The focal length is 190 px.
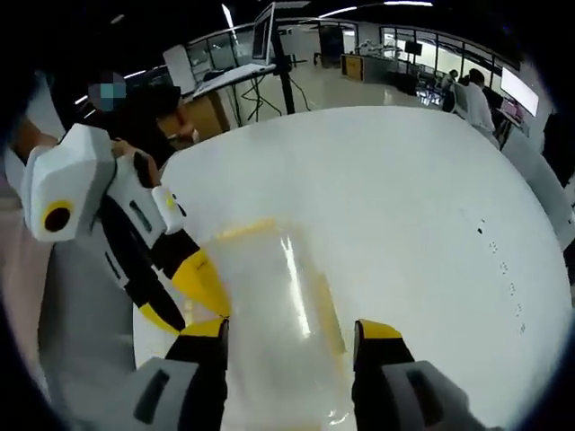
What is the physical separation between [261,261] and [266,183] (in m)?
0.139

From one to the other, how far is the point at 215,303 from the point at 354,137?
40.0 centimetres

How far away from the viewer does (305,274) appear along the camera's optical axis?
0.208 m

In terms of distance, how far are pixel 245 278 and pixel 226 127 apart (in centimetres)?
208.1

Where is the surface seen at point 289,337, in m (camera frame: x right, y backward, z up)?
(0.001, -0.171, -0.109)

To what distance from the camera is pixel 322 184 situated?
0.284 m

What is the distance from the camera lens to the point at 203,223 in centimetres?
27.3

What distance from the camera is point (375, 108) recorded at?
467 millimetres

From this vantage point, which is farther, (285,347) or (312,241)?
(312,241)

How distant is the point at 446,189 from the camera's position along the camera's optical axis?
25.0 centimetres

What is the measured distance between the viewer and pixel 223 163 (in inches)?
14.17

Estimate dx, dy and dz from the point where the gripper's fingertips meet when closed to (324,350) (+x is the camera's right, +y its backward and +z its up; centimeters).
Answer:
(2.5, -3.0, -6.4)

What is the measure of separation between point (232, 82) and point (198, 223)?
0.455 metres

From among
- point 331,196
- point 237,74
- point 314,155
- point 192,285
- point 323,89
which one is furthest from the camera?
point 323,89

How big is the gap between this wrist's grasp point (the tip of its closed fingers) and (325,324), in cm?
6.7

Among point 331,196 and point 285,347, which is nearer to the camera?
point 285,347

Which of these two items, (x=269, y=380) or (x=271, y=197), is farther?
(x=271, y=197)

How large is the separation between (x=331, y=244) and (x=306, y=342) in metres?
0.117

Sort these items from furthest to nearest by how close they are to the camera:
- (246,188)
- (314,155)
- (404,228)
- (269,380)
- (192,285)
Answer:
(314,155), (246,188), (404,228), (269,380), (192,285)

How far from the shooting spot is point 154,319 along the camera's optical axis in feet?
0.375

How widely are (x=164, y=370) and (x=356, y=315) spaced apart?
0.586 ft

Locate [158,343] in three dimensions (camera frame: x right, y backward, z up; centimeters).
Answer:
(-17.0, -17.0, -14.9)

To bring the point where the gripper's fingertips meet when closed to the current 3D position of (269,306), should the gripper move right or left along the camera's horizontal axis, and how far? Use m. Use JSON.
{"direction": "left", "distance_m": 0.031}

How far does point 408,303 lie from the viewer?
16.8 cm

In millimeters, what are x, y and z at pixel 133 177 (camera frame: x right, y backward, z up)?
(-96, -85, 33)

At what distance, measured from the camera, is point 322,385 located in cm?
13.6

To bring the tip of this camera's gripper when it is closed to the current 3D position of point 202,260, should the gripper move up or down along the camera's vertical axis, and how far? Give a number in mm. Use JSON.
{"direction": "up", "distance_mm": 37}
